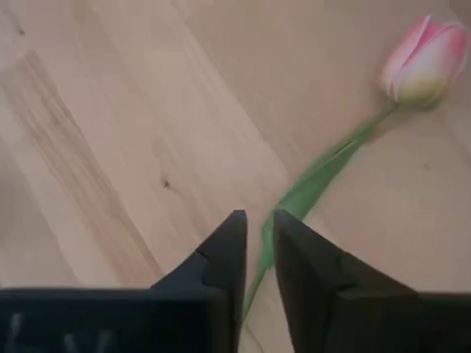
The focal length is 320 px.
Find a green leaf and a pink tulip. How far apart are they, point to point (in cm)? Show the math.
Green leaf: at (300, 199), depth ≈ 18.6 cm
Pink tulip: at (424, 65), depth ≈ 17.0 cm
Offset in the image plane ≈ 9.7 cm
Depth offset = 18.6 - 17.0 = 1.6 cm
Distance = sqrt(offset in the image plane^2 + depth offset^2) = sqrt(9.7^2 + 1.6^2) = 9.8 cm
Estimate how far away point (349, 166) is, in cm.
18.7
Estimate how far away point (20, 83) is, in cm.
20.7
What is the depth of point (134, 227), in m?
0.19
